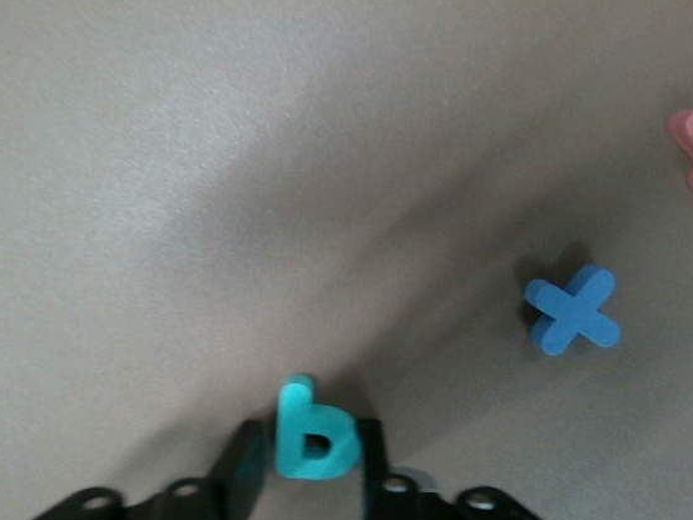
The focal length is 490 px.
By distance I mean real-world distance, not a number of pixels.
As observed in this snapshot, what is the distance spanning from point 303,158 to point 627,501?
15.4 centimetres

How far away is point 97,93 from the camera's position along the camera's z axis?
0.134 meters

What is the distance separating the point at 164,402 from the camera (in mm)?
149

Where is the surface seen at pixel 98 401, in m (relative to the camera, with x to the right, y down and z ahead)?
(-0.077, 0.044, 0.148)

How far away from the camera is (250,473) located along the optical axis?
0.468 feet

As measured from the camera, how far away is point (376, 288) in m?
0.146

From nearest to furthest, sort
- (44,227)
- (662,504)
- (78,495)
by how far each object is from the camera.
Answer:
1. (78,495)
2. (44,227)
3. (662,504)

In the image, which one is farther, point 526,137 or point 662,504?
point 662,504

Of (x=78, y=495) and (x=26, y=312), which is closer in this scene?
(x=78, y=495)

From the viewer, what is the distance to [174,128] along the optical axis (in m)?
0.136

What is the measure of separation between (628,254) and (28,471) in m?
0.198

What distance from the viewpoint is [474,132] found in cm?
14.0

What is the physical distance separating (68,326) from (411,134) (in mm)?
116

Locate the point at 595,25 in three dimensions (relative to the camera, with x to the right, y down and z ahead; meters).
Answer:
(0.070, -0.066, 0.136)

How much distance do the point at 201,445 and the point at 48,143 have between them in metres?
0.101

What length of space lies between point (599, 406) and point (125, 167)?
16.3cm

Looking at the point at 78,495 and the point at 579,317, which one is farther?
the point at 579,317

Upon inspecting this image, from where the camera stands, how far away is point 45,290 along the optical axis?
0.142 metres

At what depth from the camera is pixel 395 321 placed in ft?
0.485

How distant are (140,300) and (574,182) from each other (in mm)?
133

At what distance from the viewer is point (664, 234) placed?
147mm

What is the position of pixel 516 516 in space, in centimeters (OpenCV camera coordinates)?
(3.6, 5.5, 10.3)

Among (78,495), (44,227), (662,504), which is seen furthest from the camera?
(662,504)
